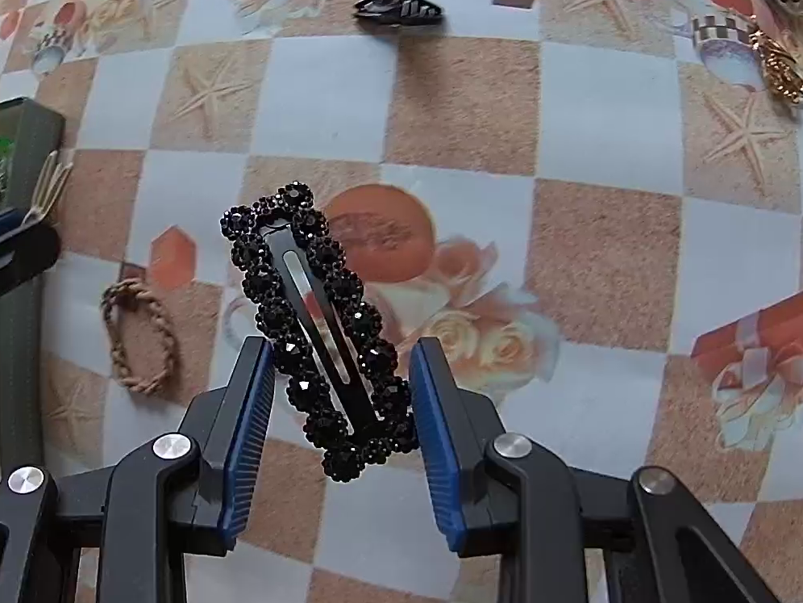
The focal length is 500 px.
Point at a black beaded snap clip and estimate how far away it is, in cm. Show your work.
Pixel: (287, 255)
Endpoints: (266, 196), (380, 463)
Size in pixels = sqrt((380 - 266)^2 + (463 - 196)^2) = 290 px
Actual size: about 8.1 cm
Depth = focal length * actual size / size in pixels = 500 * 8.1 / 290 = 14.0 cm
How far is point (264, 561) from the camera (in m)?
0.204
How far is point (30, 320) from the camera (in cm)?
26.3
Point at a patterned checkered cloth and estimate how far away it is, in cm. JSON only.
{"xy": [704, 281], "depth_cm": 16.4}
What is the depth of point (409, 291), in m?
0.204
